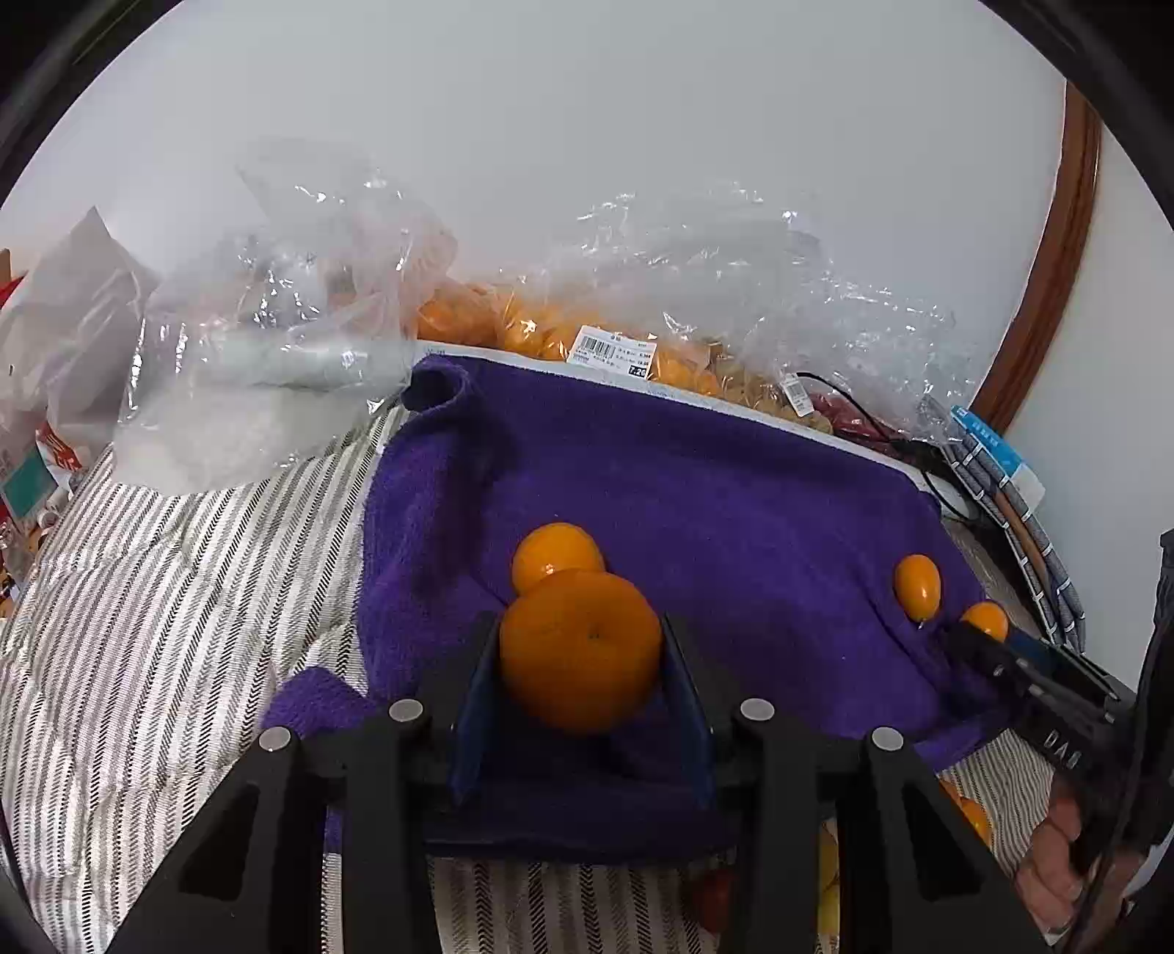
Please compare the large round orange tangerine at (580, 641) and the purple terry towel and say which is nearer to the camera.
large round orange tangerine

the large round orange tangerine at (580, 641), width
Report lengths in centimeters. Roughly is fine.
4

